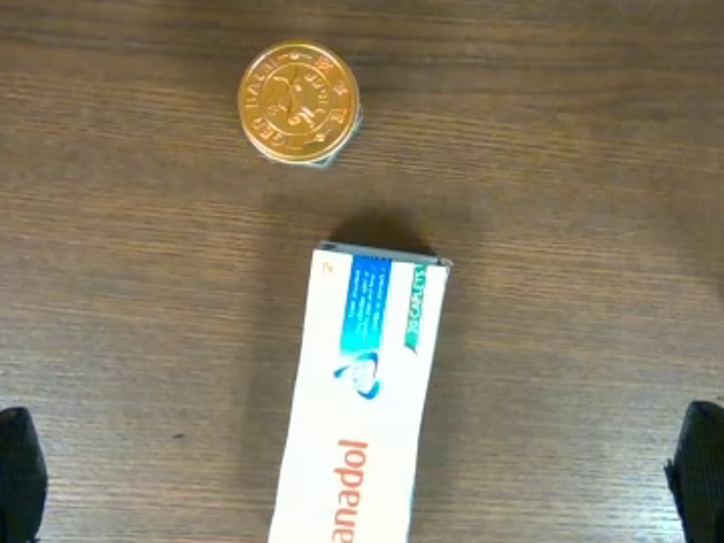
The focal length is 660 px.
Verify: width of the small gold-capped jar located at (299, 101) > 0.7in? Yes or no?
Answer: yes
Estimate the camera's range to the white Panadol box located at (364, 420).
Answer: 23.1cm
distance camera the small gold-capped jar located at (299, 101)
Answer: 21.2cm
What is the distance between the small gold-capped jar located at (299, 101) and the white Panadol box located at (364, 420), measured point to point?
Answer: 11.3cm
